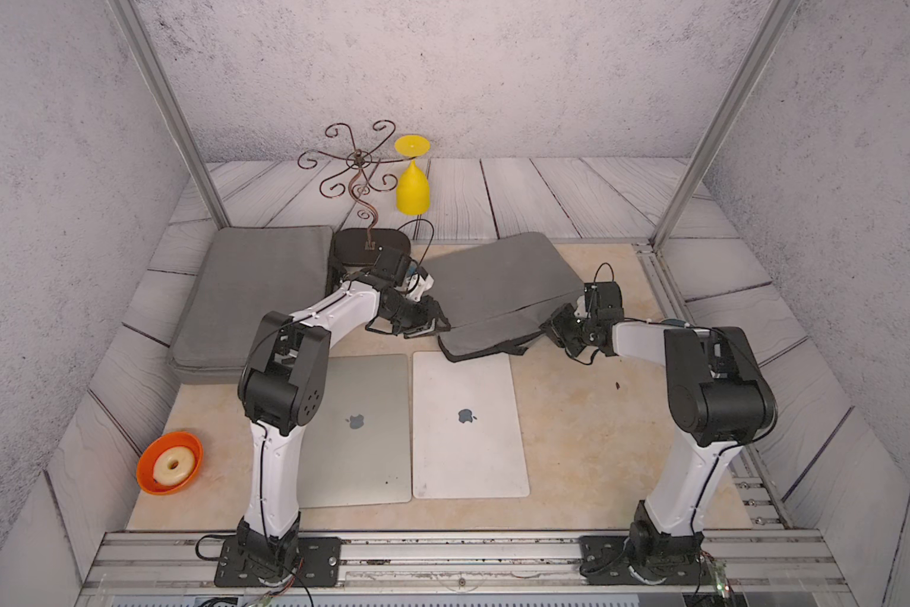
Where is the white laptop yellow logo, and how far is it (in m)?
(468, 440), 0.870 m
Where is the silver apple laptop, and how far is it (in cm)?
(378, 430), 88.6 cm
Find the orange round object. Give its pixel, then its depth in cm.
(168, 461), 82.0 cm
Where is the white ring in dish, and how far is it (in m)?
(166, 475), 0.809 m
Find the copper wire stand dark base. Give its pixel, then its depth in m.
(367, 247), 1.188 m
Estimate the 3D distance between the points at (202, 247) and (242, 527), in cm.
70.3
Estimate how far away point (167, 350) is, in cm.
95.2
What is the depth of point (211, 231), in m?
1.171
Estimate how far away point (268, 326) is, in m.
0.572
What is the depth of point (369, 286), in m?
0.738
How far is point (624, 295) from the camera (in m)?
1.125
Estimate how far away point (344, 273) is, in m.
1.100
